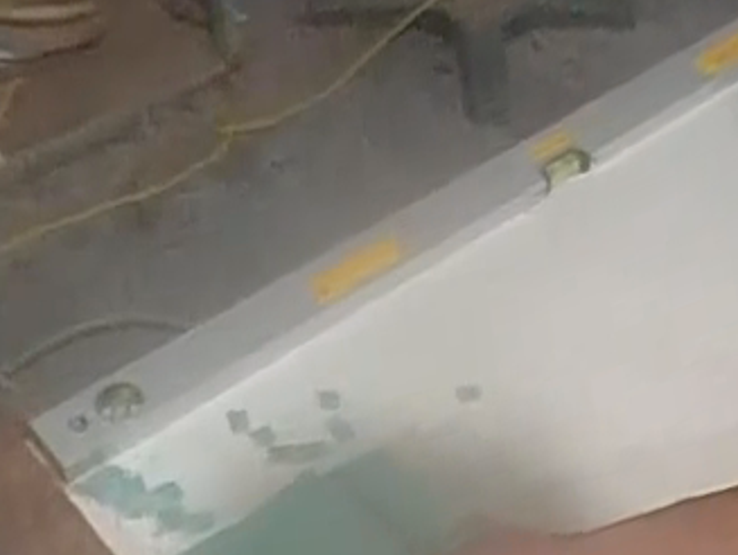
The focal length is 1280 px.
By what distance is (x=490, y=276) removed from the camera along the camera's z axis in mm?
1069

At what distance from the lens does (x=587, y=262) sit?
1.089 metres

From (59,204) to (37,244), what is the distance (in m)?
0.083

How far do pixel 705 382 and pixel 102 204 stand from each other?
1.571 metres

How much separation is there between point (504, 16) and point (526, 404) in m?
1.890

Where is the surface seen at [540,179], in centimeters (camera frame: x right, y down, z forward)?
(15.3, -8.8, 114.2)

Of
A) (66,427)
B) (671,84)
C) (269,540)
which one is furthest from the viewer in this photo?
(671,84)

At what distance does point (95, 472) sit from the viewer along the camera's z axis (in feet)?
3.014

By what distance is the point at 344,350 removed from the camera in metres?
1.008

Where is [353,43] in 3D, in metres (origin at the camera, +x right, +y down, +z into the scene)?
(-0.033, -0.504, 2.787)

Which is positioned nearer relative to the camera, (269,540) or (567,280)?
(269,540)

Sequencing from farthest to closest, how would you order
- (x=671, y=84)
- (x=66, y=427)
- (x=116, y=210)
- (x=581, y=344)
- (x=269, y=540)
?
(x=116, y=210) → (x=671, y=84) → (x=581, y=344) → (x=66, y=427) → (x=269, y=540)

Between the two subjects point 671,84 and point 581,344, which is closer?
point 581,344

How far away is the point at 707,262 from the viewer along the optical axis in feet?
3.579

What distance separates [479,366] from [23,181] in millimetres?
1430

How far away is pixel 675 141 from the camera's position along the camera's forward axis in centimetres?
119.0

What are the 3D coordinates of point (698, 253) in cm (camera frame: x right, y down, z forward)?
(28.6, -2.1, 110.2)

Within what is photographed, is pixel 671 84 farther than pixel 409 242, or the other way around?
pixel 671 84

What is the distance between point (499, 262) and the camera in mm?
1080

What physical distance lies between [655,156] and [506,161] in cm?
14.5

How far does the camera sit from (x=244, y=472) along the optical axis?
3.037 ft

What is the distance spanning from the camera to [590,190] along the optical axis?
45.12 inches

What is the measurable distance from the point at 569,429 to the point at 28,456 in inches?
15.61
